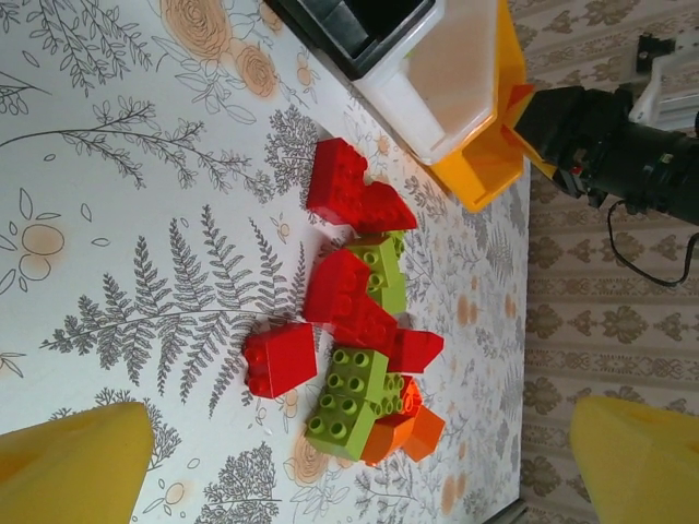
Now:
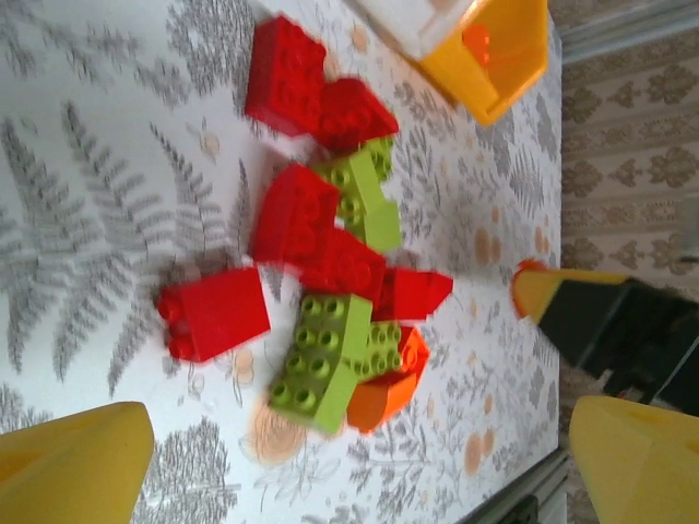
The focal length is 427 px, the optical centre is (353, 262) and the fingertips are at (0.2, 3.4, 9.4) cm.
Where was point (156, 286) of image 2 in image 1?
[243, 337]
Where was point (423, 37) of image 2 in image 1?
[433, 151]
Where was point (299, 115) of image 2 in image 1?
[347, 211]
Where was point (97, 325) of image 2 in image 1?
[207, 364]
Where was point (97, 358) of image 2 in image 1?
[205, 389]
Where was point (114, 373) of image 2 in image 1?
[213, 401]
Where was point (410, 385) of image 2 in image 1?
[408, 427]
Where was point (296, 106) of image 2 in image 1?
[346, 205]
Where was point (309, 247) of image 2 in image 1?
[347, 311]
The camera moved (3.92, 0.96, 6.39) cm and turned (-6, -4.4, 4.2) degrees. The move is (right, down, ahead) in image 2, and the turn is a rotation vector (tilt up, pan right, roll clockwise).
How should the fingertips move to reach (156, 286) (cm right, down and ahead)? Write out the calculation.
In image 1: (243, 337)
Lens distortion: small
Corrected for the turn = (243, 337) rotated by (6, 4.4, -4.2) degrees = (283, 297)
Shift in x = 283 - 156 = 127 px
Pixels from centre = 283 - 353 = -70 px
Depth = (focal length × move right - pixels from centre × move ahead) / shift = (427 × 3.92 - (-70) × 6.39) / 127 = (1673.84 - (-447.3)) / 127 = 2121.14 / 127 = 16.7 cm
Right of the camera = (x - centre x) × depth / focal length = (156 - 353) × 16.7 / 427 = -7.7 cm
Down from the camera = (y - centre y) × depth / focal length = (286 - 262) × 16.7 / 427 = 0.9 cm
From the fingertips = (right, down, depth) - fingertips = (-7.7, 0.9, 16.7) - (0.2, 3.4, 9.4) = (-7.9, -2.5, 7.3) cm
Between the fingers? no
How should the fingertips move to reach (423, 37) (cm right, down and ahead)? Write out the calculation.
In image 1: (433, 151)
Lens distortion: small
Corrected for the turn = (433, 151) rotated by (6, 4.4, -4.2) degrees = (460, 92)
Shift in y = 92 - 37 = 55 px
Pixels from centre = 92 - 262 = -170 px
Depth = (focal length × move down - pixels from centre × move ahead) / shift = (427 × 0.96 - (-170) × 6.39) / 55 = (409.92 - (-1086.3)) / 55 = 1496.22 / 55 = 27.2 cm
Right of the camera = (x - centre x) × depth / focal length = (423 - 353) × 27.2 / 427 = 4.5 cm
Down from the camera = (y - centre y) × depth / focal length = (37 - 262) × 27.2 / 427 = -14.3 cm
From the fingertips = (right, down, depth) - fingertips = (4.5, -14.3, 27.2) - (0.2, 3.4, 9.4) = (4.3, -17.7, 17.8) cm
Between the fingers? no
